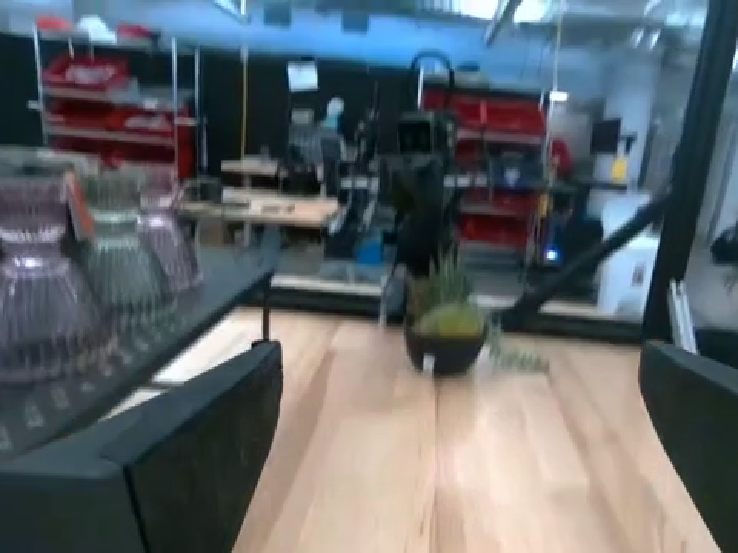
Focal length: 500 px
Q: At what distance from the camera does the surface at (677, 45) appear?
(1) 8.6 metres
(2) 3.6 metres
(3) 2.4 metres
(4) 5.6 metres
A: 2
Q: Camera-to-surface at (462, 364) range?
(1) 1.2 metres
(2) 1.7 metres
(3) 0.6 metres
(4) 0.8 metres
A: 3
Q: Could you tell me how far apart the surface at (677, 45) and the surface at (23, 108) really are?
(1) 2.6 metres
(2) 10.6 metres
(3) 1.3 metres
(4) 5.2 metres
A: 4
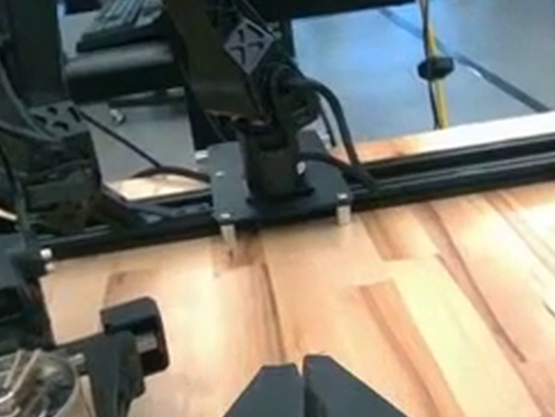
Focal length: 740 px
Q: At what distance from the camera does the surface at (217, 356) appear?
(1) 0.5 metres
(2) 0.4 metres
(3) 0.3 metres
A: 1
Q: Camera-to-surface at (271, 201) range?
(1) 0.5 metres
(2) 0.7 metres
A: 2
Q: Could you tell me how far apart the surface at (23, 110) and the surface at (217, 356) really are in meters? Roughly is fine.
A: 0.2 metres
